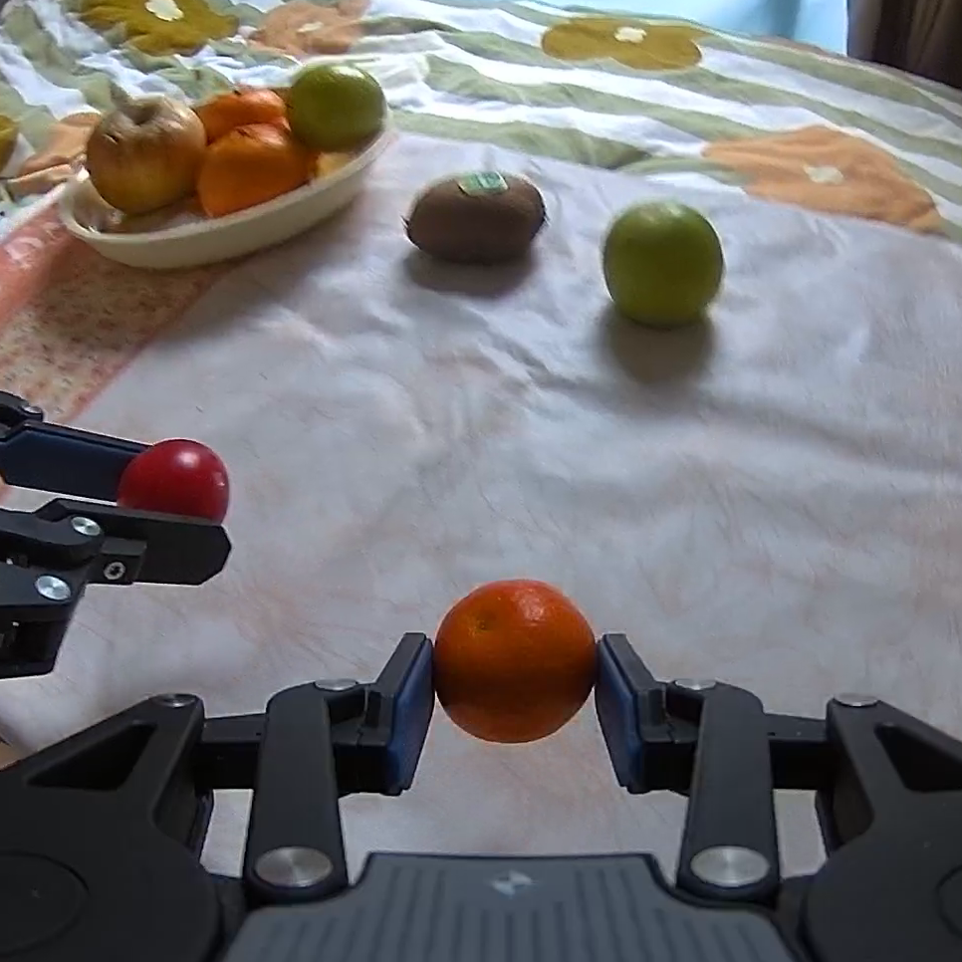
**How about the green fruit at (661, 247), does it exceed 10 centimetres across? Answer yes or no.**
no

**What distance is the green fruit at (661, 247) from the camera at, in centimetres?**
28.4 centimetres

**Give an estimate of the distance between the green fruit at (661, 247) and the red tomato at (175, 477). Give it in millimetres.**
203 millimetres

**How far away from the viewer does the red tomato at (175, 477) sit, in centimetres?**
18.0 centimetres

